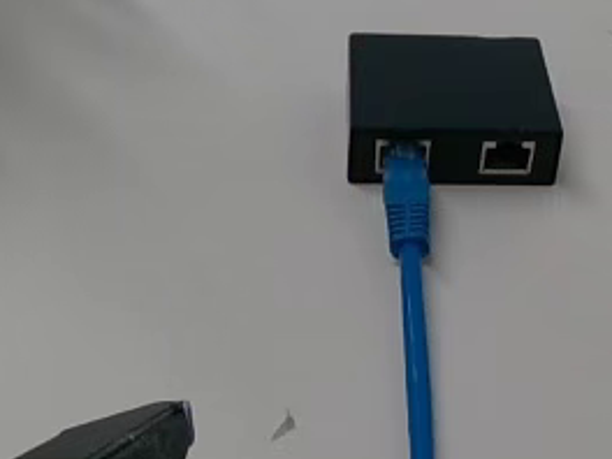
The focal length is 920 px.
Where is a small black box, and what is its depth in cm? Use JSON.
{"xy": [464, 96], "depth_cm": 23.6}
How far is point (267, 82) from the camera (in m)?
0.260
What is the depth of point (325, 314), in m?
0.204
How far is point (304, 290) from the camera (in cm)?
20.9
